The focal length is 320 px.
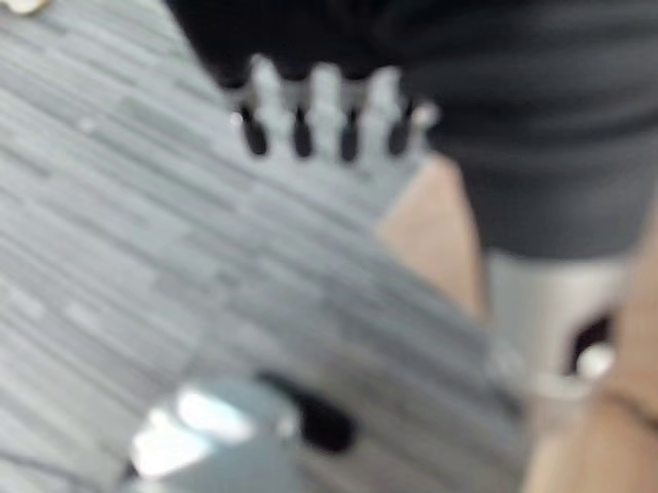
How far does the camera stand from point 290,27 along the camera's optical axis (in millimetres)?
80

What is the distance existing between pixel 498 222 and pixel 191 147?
67.0cm

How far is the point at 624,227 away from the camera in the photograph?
3.99 inches

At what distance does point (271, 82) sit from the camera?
2.281 feet

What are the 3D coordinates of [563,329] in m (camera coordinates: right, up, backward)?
(0.090, -0.025, -0.128)

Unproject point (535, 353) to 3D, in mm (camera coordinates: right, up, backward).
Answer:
(86, -38, -139)

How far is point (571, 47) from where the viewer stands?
0.072 m

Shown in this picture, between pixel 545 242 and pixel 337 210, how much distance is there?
0.513 m

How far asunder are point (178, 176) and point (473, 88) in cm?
64.7

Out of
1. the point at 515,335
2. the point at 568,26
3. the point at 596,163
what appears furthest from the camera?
the point at 515,335

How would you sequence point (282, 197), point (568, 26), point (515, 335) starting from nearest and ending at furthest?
point (568, 26), point (515, 335), point (282, 197)

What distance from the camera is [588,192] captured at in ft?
0.311

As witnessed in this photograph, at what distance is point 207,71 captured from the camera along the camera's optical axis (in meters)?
0.099

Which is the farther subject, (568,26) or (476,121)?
(476,121)

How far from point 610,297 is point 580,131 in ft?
0.227

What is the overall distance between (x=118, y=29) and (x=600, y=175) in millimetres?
1008

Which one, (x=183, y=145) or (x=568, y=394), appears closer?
(x=568, y=394)

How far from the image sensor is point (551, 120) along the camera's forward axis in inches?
3.35

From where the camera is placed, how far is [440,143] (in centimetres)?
10.7

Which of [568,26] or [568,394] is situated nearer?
[568,26]

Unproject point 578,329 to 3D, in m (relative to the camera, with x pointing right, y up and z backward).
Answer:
(0.095, -0.025, -0.127)

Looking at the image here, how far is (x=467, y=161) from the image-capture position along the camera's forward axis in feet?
0.344

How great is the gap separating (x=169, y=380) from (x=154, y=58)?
68.8cm
